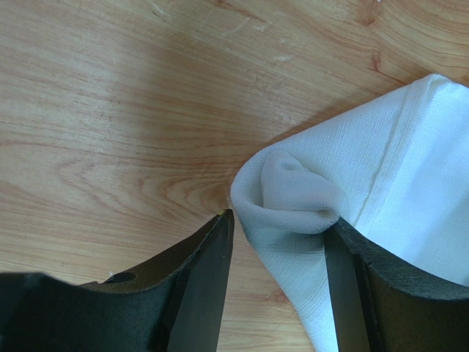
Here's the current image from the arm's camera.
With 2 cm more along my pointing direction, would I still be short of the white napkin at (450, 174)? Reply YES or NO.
YES
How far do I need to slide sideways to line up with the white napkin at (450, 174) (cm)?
right 10.2 cm
